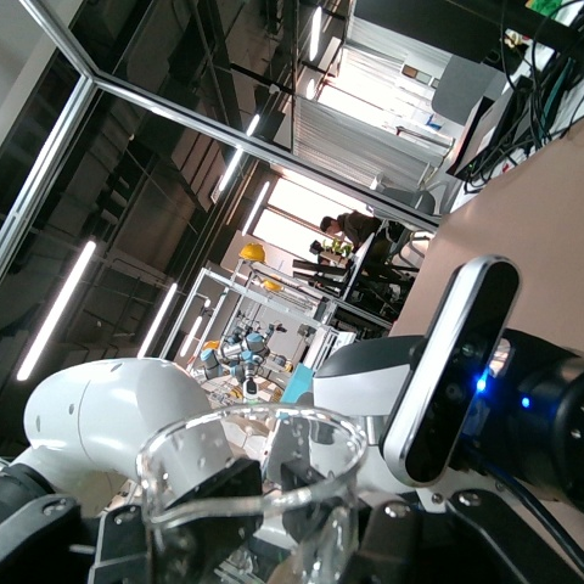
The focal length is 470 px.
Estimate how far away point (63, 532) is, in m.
0.10
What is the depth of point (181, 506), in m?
0.11
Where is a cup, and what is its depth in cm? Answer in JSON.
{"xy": [250, 486], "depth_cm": 12.6}
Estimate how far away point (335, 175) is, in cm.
139.0
